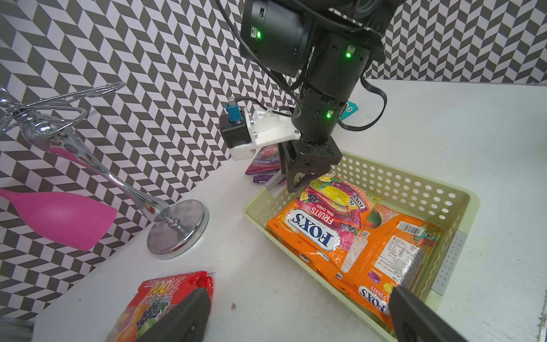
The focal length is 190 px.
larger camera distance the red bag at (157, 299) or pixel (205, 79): pixel (205, 79)
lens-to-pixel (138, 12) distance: 41.3 cm
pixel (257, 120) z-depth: 23.9 cm
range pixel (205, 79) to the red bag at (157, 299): 51.2 cm
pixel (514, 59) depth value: 48.7 cm
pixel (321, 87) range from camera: 20.6 cm
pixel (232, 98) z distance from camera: 61.4 cm
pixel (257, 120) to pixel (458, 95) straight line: 59.2 cm
